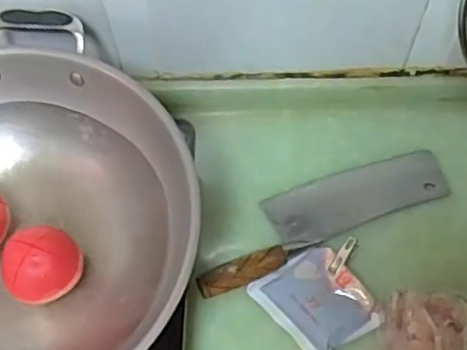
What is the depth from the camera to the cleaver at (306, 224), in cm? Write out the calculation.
Edge pixels: (196, 280), (441, 168)
True size across the line of sight ≈ 27.7 cm
Size in pixels = √((441 - 196)² + (280 - 168)²) = 269 px
Focal length ≈ 620 px
Depth = focal length · true size / size in pixels = 620 · 27.7 / 269 = 63.8 cm
